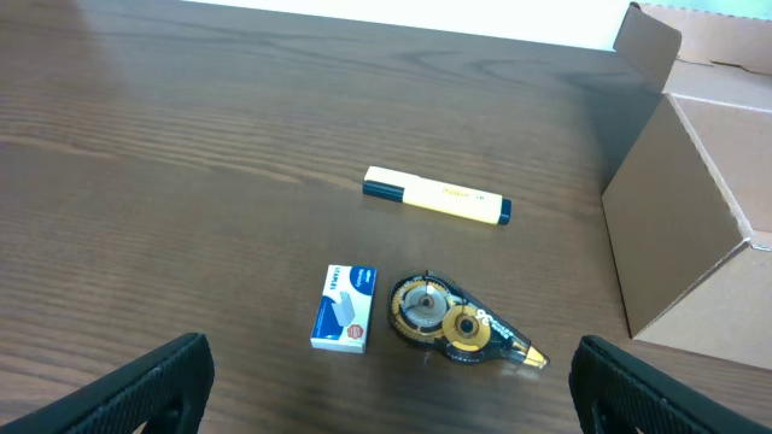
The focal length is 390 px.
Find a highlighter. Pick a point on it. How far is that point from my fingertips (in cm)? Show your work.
Where the fingertips would meet: at (384, 356), depth ≈ 9.5 cm
Highlighter: at (395, 186), depth ≈ 30.8 cm
Ahead = object depth − fingertip depth = 30.8 − 9.5 = 21.3 cm
Right of the fingertips ≈ 0.6 cm
Down from the fingertips ≈ -5.9 cm
Distance = √(ahead² + right² + down²) = √(21.3² + 0.6² + (-5.9)²) = 22.1 cm
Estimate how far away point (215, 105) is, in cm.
39.1
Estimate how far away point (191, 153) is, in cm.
33.9
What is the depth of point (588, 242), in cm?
29.8
